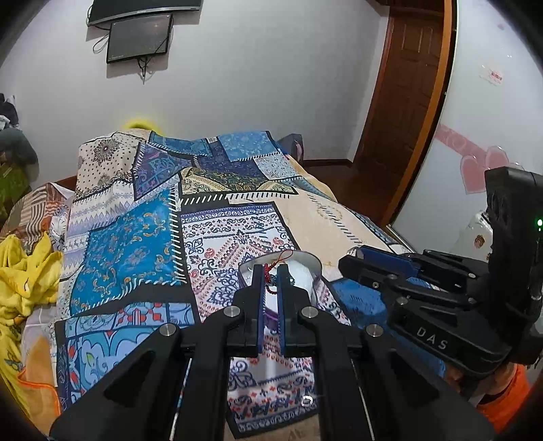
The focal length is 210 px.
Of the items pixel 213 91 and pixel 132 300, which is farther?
pixel 213 91

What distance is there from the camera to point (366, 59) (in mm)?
1454

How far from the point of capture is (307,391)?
0.460 feet

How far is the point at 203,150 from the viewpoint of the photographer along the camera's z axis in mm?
756

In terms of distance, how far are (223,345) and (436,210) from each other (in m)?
1.255

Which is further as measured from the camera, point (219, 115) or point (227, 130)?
point (227, 130)

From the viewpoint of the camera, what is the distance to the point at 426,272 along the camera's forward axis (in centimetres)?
13.3

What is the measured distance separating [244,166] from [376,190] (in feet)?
5.407

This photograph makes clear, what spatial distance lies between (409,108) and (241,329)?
2.024 meters

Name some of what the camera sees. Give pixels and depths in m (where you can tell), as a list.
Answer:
- heart-shaped tin (314, 268): 0.244 m
- red cord bracelet (270, 276)

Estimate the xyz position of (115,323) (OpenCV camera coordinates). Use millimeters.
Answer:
(-158, 107, 147)

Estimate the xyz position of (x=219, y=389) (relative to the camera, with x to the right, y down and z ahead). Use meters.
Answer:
(-0.015, 0.049, 0.043)

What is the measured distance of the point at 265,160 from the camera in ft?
2.406

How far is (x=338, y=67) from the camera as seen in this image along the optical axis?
143.3cm

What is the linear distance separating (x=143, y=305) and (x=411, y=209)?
1356 mm

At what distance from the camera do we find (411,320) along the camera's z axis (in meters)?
0.078

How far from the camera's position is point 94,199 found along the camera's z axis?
388mm

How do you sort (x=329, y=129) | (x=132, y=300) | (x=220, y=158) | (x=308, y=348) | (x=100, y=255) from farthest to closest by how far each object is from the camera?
(x=329, y=129), (x=220, y=158), (x=100, y=255), (x=132, y=300), (x=308, y=348)
